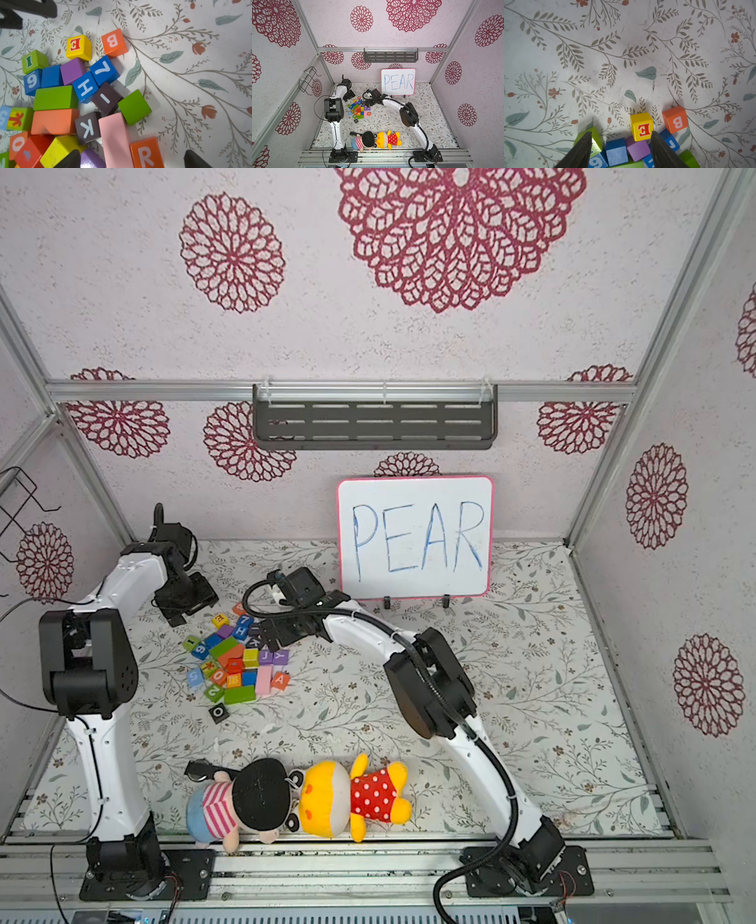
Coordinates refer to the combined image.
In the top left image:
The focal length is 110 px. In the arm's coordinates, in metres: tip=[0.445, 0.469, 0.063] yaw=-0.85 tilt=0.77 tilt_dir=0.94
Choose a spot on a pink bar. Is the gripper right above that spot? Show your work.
Pink bar: at (115, 144)
Going straight down, the gripper lands at: (137, 153)
Offset right in the image ≈ -0.024 m
Offset up in the image ≈ 0.008 m
Image right, in the arm's axes = (cos(yaw), sin(yaw)) = (cos(-0.85), sin(-0.85)) = (0.660, -0.751)
Image up, in the arm's axes = (-sin(yaw), cos(yaw)) = (0.751, 0.660)
Move = offset right * image right + offset up * image up = -0.024 * (0.660, -0.751) + 0.008 * (0.751, 0.660) = (-0.010, 0.023) m
Target = tip + move = (0.445, 0.469) + (-0.010, 0.023) = (0.435, 0.492) m
Length of the move = sqrt((-0.010)^2 + 0.023^2) = 0.025 m
Lined up (within 0.02 m)? 0.025 >= 0.02, so no
